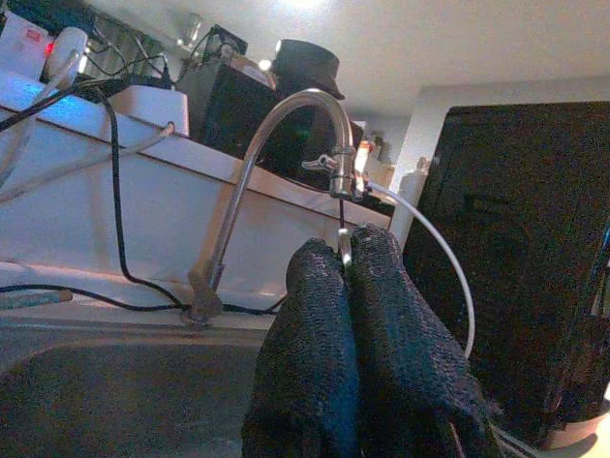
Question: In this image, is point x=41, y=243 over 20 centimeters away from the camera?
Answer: yes

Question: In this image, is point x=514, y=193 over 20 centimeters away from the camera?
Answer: yes

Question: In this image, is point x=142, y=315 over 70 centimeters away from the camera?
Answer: no

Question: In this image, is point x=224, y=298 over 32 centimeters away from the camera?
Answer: yes

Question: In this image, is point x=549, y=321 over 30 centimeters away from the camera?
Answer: yes

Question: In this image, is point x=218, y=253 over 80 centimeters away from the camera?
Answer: no

